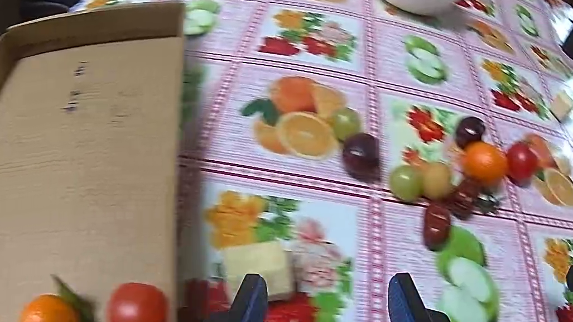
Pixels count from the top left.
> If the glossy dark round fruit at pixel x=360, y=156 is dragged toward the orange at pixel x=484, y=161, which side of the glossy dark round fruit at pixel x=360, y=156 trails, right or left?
Left
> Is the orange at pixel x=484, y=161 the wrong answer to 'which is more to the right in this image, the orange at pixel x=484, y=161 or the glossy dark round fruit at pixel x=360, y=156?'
No
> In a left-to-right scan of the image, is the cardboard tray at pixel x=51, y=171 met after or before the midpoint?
Before
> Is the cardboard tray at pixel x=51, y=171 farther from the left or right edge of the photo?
Right
